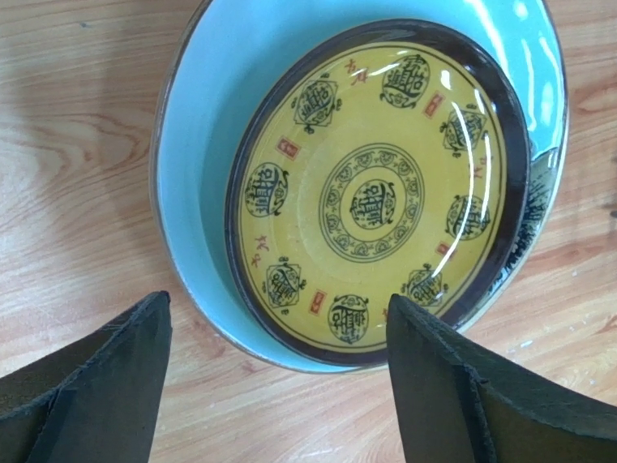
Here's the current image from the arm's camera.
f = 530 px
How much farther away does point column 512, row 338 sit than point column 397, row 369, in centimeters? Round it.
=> 20 centimeters.
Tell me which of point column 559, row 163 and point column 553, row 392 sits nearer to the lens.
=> Point column 553, row 392 is the nearer one.
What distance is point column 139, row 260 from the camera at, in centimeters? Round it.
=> Somewhere near 23 centimeters.
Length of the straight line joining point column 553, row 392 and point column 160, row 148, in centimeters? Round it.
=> It's about 15 centimeters.
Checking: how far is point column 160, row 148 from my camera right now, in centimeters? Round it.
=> Close to 18 centimeters.
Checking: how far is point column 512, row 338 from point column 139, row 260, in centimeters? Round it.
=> Estimated: 24 centimeters.
